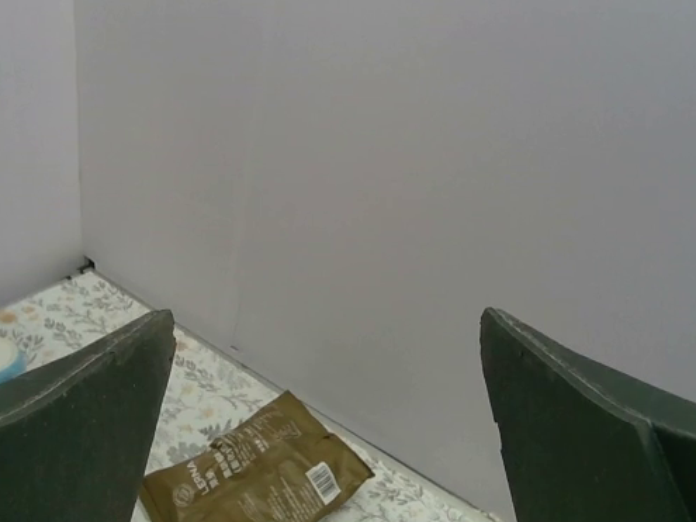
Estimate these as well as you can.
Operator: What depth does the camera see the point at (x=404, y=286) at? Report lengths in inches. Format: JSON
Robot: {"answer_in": 30.3}
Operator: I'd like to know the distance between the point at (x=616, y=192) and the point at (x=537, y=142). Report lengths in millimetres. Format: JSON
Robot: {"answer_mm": 98}
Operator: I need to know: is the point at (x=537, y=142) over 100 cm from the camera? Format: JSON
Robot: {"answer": false}
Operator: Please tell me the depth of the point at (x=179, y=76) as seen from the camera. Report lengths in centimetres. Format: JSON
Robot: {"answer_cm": 83.2}
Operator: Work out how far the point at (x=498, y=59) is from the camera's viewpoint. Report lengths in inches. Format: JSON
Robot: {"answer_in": 23.8}
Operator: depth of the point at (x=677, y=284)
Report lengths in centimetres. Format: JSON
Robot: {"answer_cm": 59.7}
